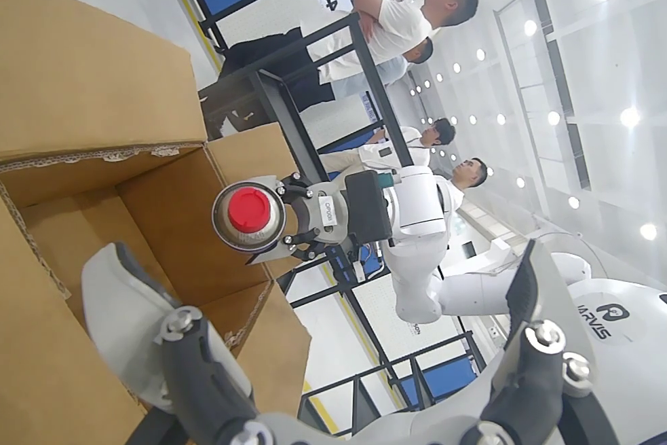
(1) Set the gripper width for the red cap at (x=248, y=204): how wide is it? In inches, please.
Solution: 1.4 inches.
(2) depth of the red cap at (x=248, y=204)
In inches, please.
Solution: 10.5 inches.
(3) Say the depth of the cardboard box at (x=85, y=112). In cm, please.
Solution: 24.3 centimeters.
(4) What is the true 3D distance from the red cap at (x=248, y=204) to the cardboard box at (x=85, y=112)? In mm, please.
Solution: 145 millimeters.
